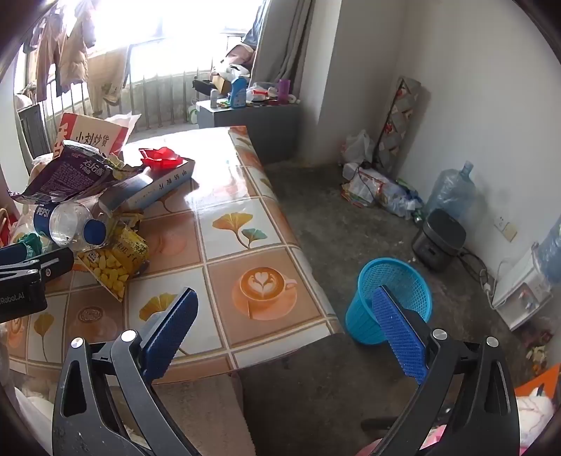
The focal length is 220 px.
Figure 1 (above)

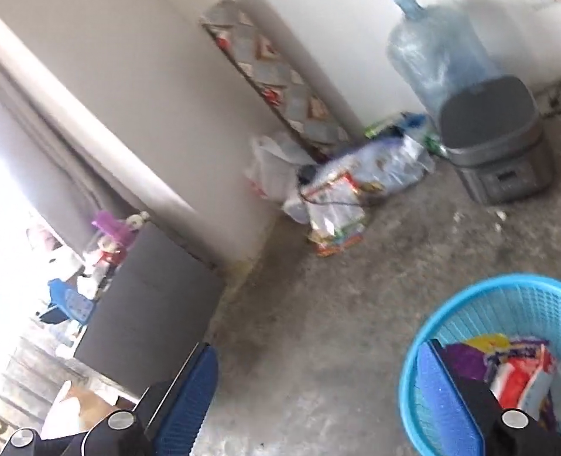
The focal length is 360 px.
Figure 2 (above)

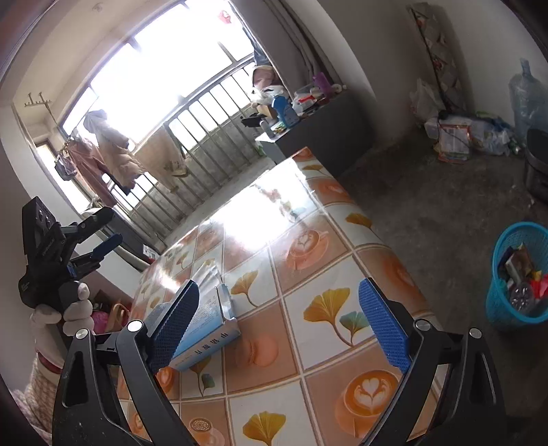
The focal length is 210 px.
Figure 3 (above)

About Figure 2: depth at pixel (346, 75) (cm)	126.5
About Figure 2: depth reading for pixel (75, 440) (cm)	7.4
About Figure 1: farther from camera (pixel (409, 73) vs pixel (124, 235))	pixel (409, 73)
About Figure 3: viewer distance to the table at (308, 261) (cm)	25.2
